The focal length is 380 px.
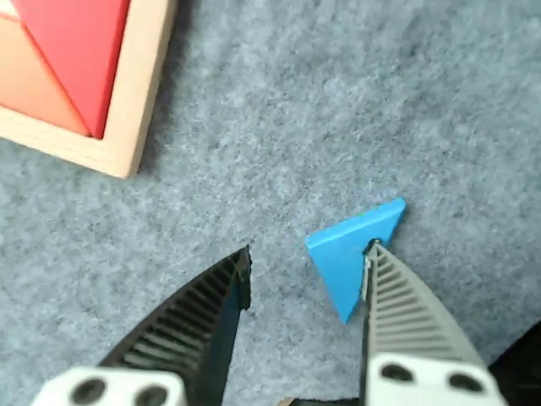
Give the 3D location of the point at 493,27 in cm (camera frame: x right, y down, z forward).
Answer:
(6.3, -5.0, 10.8)

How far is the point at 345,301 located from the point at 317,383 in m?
0.039

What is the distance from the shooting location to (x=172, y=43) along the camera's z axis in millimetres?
113

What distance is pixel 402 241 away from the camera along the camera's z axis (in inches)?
5.06

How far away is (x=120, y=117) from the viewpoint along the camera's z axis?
0.112 metres

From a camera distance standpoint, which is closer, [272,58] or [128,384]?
[128,384]

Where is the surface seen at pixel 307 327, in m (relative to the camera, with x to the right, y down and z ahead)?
(0.014, 0.045, 0.140)

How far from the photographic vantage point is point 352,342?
14.1 centimetres

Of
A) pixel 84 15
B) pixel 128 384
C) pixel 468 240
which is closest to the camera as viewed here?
pixel 128 384

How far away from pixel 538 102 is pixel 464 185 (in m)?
0.031

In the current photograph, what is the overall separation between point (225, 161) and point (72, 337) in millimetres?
92

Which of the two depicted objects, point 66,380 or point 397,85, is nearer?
point 66,380

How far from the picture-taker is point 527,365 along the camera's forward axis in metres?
0.133

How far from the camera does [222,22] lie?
0.110m

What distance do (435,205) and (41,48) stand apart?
12.7 cm

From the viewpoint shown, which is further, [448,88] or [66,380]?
[448,88]

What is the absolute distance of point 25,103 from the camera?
0.111 metres

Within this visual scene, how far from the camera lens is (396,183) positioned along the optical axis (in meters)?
0.123

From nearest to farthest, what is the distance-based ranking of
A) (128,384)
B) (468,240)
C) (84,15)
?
(128,384) → (84,15) → (468,240)

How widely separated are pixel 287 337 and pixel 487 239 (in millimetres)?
77

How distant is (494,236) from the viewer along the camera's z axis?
126mm

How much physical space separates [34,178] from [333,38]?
106 mm

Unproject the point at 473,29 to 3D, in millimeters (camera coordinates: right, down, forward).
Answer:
(58, -49, 108)
